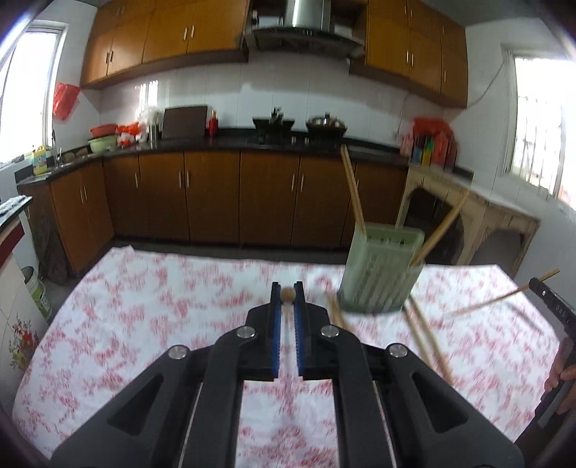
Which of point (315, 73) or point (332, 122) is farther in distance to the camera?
point (315, 73)

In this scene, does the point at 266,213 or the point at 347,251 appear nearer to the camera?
the point at 266,213

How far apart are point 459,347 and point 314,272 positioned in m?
0.336

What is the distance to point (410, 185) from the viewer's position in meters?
1.303

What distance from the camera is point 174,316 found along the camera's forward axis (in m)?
0.301

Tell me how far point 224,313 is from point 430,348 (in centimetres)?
34.9

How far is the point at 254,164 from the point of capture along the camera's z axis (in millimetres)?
1316

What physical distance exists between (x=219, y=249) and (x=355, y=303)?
137.4 centimetres

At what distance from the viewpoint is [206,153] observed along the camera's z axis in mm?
1254

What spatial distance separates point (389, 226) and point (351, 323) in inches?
57.16

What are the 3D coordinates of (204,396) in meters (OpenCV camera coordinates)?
(-0.023, 0.044, 0.045)

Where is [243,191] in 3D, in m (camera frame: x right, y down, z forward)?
(-0.283, -0.280, 1.395)

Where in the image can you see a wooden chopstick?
[288,295]

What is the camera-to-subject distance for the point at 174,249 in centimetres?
151.2

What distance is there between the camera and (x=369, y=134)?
1758mm

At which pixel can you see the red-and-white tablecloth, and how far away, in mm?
(143, 306), 302 mm

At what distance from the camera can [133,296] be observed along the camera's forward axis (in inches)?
12.43

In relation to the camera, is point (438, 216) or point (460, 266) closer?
point (460, 266)

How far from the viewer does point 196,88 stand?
1.482 meters

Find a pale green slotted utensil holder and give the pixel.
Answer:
(381, 270)
